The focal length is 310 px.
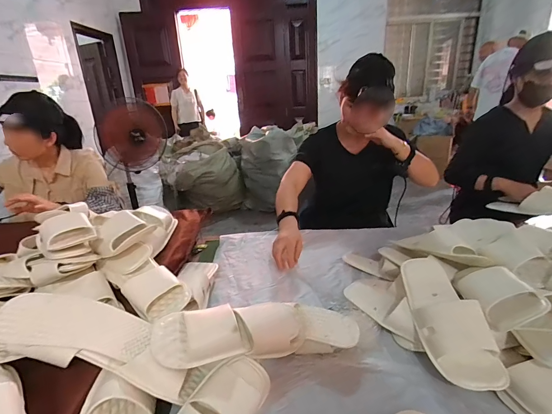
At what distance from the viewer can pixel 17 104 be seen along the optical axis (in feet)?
3.57

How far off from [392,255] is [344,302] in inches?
9.42

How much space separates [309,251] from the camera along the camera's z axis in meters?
1.04

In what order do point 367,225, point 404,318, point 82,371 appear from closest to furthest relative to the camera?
point 82,371, point 404,318, point 367,225

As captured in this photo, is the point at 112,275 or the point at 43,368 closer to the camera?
the point at 43,368

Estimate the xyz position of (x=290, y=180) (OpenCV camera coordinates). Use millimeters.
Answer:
(53, -97, 1125)

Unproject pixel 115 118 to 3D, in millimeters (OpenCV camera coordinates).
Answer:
(-1235, -686, 2404)

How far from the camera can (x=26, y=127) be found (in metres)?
1.09

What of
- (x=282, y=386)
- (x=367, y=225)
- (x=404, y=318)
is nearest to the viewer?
(x=282, y=386)

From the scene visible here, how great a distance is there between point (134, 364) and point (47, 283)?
0.32 m

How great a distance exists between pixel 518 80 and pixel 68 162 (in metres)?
2.04

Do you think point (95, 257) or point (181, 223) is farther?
point (181, 223)

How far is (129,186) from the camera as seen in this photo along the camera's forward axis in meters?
2.37

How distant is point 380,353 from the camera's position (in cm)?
61.8

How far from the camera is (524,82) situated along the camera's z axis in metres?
1.44

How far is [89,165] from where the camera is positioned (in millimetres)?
1306

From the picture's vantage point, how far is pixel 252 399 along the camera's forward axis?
503mm

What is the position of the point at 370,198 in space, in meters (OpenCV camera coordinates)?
(0.437, -0.041, 1.432)

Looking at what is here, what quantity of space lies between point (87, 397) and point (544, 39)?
1.86m

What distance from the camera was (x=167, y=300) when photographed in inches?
24.87

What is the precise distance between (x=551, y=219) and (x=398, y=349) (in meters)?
1.08

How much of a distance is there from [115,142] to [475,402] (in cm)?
252.0
